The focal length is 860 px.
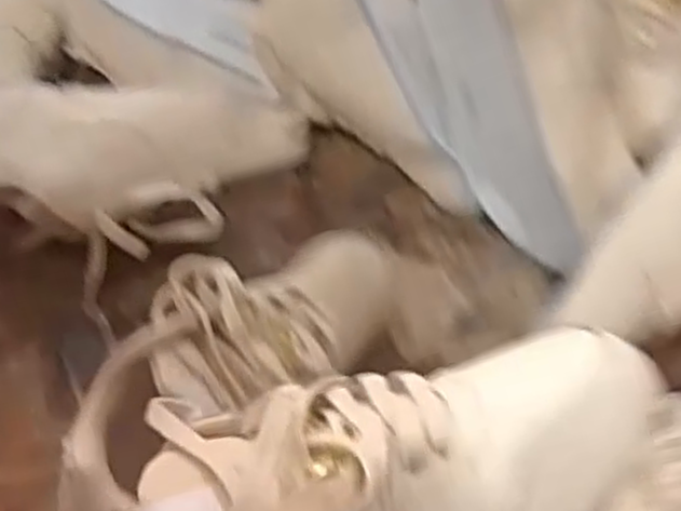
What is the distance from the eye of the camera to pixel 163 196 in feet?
1.733

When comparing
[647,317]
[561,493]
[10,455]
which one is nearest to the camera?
[561,493]

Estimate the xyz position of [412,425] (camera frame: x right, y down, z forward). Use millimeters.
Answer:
(25, 60, 308)

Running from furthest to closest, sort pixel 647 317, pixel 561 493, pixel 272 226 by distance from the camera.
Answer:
pixel 272 226 > pixel 647 317 > pixel 561 493

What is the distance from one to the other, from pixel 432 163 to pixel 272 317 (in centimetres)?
17.6

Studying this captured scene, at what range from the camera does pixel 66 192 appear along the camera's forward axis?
50.2 centimetres

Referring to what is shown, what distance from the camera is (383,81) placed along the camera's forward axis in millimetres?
553

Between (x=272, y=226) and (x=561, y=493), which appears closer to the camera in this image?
(x=561, y=493)

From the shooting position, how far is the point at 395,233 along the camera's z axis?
0.631m

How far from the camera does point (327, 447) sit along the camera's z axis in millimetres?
297

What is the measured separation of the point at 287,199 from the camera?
622 millimetres

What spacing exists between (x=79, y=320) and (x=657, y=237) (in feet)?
1.199

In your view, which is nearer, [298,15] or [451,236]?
[298,15]

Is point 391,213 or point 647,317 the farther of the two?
point 391,213

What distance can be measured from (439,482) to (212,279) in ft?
0.720

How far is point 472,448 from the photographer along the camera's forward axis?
0.970ft

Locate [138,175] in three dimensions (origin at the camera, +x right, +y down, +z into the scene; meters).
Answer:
(-0.122, -0.048, 0.514)

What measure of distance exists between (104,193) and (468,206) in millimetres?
250

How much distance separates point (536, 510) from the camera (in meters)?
0.287

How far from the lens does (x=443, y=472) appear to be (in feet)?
0.951

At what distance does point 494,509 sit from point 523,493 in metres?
0.011

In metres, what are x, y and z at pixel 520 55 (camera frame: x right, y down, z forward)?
(0.107, -0.119, 0.526)

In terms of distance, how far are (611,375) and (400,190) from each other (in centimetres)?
33.8
